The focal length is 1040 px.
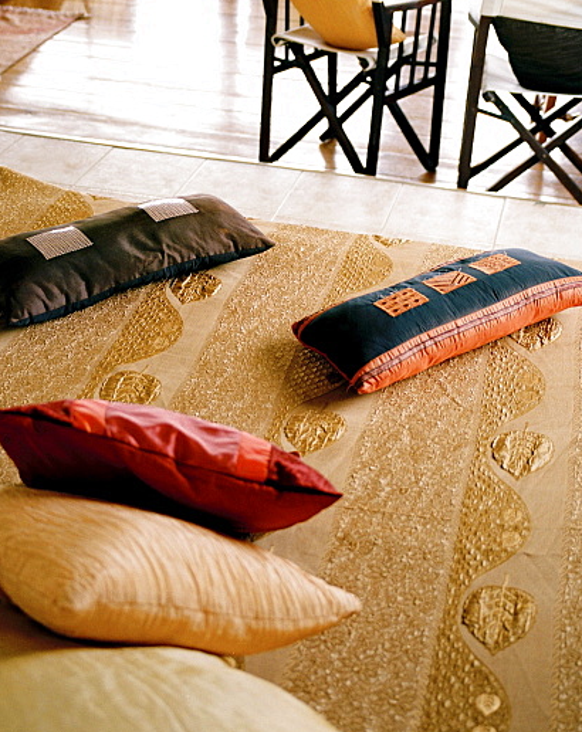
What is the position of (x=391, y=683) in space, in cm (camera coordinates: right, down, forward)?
(11, 35, 121)

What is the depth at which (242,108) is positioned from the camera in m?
4.21

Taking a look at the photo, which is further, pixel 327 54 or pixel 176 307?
pixel 327 54

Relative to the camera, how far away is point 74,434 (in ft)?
3.94

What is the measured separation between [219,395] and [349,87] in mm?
2107

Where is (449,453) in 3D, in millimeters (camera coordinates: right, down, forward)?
(235, 128, 1565)

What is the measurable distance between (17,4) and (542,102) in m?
2.93

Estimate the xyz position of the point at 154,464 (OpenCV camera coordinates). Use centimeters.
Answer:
(-16, 11, 121)

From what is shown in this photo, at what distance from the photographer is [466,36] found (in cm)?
522

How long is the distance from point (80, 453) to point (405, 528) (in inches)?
18.3

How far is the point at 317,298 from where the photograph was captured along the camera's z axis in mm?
1962

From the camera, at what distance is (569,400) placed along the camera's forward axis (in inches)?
66.3

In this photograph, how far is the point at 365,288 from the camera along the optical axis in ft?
6.51

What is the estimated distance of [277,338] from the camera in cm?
183

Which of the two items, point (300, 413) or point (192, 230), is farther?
point (192, 230)

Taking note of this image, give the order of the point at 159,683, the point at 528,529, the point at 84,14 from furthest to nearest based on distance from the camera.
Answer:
the point at 84,14
the point at 528,529
the point at 159,683

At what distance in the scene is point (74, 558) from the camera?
102cm

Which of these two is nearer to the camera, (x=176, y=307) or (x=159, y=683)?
(x=159, y=683)

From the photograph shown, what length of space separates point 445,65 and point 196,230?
1.79 meters

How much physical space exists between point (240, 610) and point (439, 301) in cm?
80

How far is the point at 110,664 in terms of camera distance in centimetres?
94

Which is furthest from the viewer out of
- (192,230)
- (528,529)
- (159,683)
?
(192,230)

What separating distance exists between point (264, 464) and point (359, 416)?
40cm
